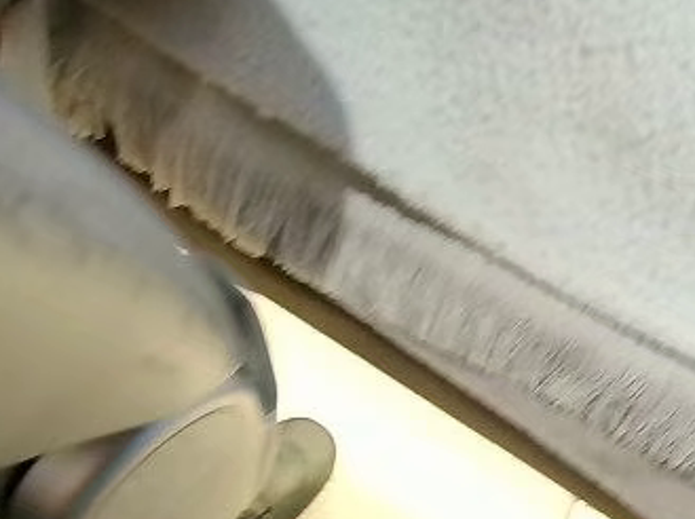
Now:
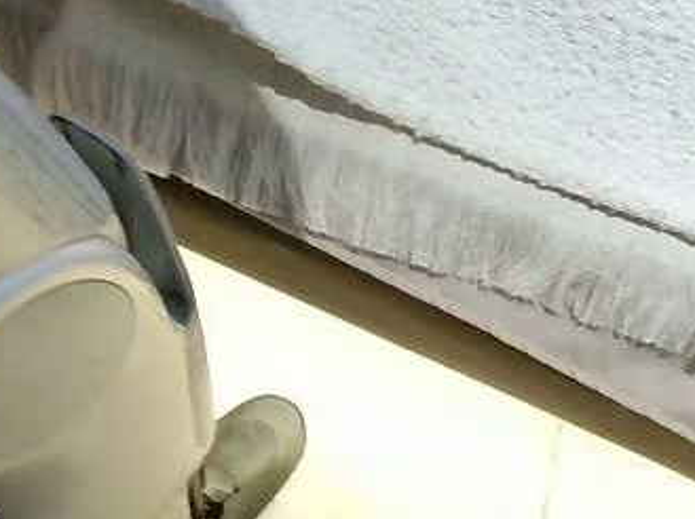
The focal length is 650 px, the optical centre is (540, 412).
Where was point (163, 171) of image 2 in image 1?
[259, 252]
